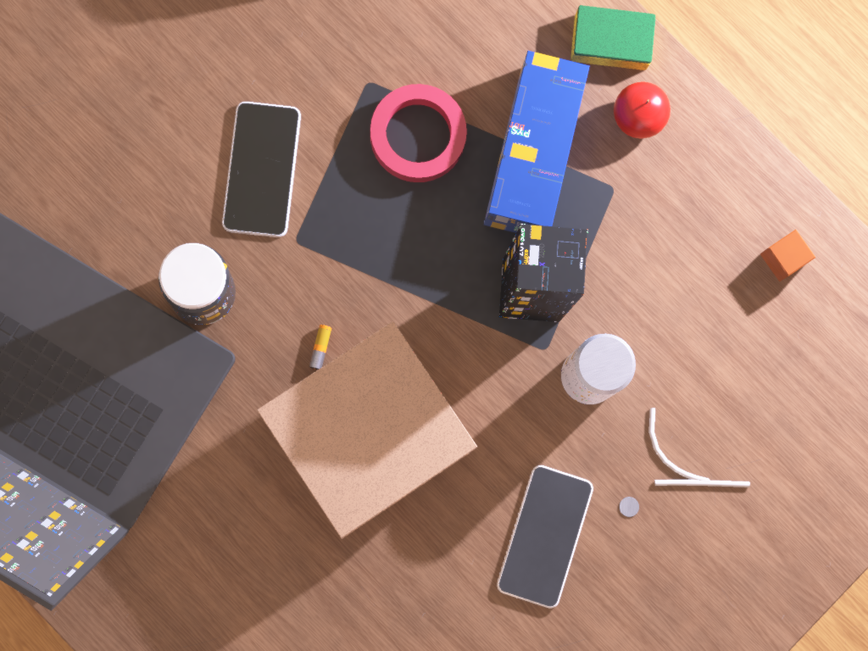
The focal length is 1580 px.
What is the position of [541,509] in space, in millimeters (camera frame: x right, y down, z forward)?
(121, 207, 1789)

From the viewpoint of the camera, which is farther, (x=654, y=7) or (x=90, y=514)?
(x=654, y=7)

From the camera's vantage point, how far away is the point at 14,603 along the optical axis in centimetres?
259.5

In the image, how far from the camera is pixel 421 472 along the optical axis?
1.706 meters

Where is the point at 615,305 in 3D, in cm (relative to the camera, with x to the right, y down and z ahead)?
(21.1, -2.3, 183.5)

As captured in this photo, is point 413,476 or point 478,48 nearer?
point 413,476

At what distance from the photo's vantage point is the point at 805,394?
1.832 metres

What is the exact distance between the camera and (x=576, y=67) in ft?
5.923

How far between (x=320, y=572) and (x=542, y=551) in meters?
0.250

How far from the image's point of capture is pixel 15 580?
5.131ft

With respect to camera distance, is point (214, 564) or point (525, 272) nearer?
point (525, 272)

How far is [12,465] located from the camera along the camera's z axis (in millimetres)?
1746

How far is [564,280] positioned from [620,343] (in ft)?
0.390

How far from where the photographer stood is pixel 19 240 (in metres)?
1.799

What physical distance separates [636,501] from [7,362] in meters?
0.727

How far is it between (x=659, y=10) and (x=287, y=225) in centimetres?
120.6

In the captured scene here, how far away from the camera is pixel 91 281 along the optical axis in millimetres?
1796
